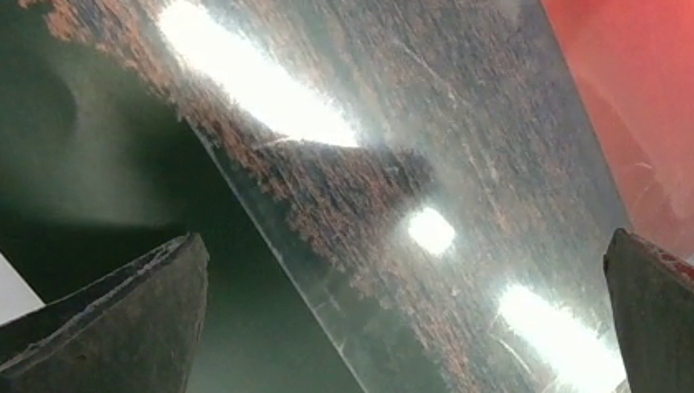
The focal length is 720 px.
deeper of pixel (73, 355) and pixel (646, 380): pixel (646, 380)
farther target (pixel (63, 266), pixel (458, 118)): pixel (458, 118)
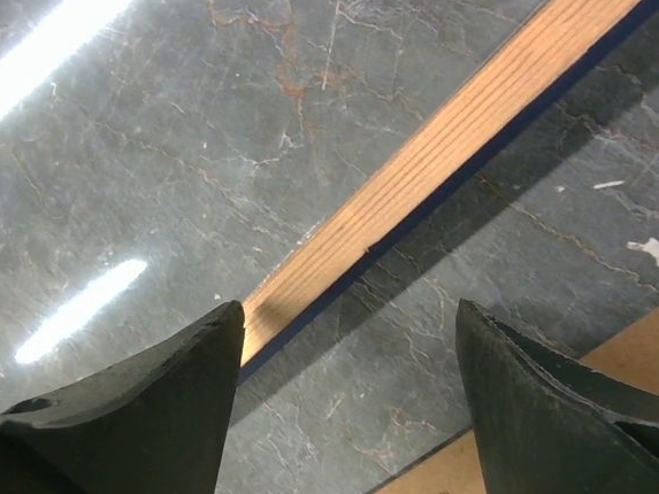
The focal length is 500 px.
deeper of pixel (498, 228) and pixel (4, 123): pixel (4, 123)
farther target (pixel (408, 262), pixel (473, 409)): pixel (408, 262)
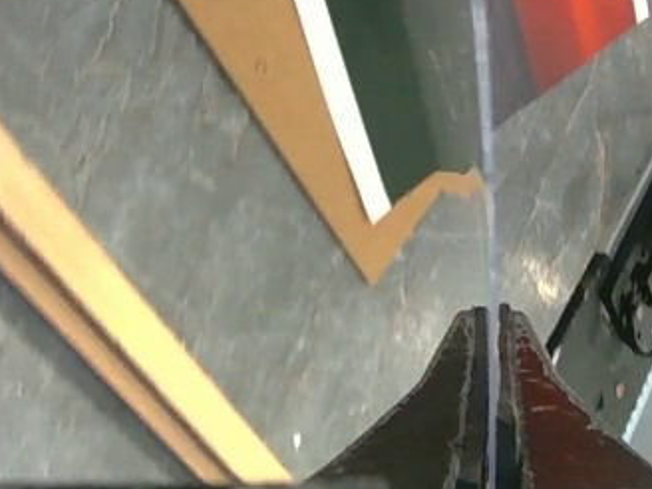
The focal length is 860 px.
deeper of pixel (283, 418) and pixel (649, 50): pixel (649, 50)
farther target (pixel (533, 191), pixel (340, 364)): pixel (533, 191)
